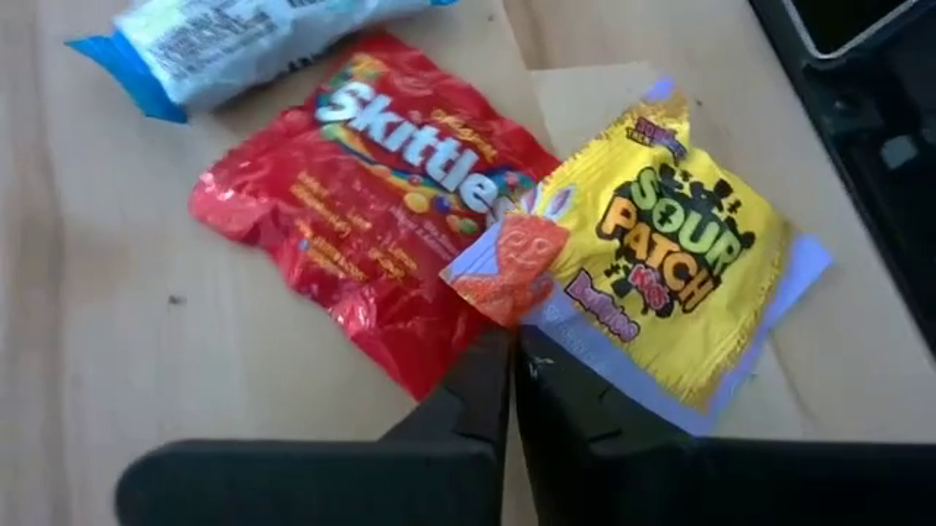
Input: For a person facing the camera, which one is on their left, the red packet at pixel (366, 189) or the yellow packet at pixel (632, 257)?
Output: the yellow packet
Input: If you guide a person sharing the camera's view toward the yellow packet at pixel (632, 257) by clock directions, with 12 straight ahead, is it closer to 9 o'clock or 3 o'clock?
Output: 3 o'clock
